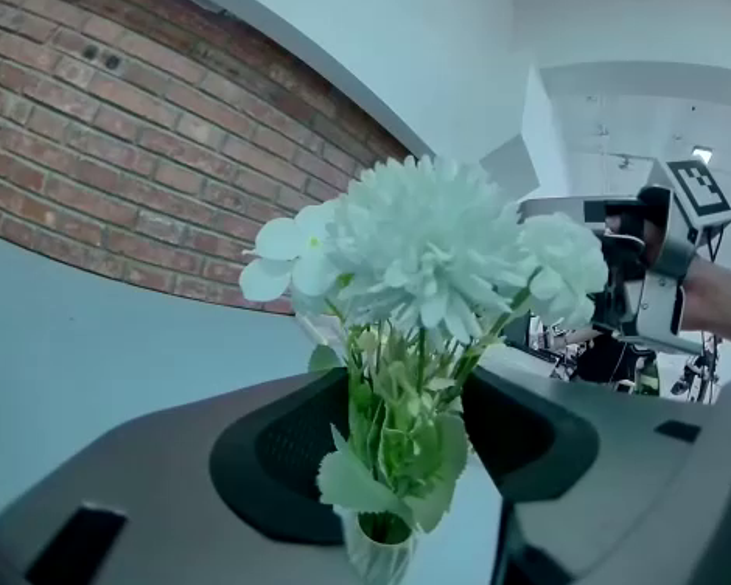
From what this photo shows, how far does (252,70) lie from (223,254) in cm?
47.2

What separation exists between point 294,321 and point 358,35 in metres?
0.810

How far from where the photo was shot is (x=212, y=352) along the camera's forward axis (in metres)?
0.401

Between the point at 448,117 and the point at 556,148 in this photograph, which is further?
the point at 556,148

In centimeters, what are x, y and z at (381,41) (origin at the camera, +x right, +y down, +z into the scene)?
(1.7, -67.9, 42.4)

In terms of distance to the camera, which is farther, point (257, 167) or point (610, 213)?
point (257, 167)

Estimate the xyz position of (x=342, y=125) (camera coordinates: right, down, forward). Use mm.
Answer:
(-83, -501, 605)

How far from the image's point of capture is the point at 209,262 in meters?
0.545

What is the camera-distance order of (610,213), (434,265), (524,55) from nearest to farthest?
(434,265), (610,213), (524,55)

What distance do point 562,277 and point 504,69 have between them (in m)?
1.242

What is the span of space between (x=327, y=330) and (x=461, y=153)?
0.803 metres

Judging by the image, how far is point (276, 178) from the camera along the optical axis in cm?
56.6

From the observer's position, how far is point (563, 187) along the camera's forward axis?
1.960m

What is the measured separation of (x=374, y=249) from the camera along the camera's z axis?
0.070 meters

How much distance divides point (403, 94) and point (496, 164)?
47.4 centimetres

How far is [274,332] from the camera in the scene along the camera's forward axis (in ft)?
1.917

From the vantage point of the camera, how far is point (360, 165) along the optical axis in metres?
0.692

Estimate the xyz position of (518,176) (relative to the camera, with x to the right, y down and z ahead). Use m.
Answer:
(0.662, -0.492, 0.804)

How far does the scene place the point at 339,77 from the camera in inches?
17.99

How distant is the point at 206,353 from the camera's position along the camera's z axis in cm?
38.8

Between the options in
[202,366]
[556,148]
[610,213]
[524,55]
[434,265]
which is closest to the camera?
[434,265]

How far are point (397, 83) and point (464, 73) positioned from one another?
0.397 m
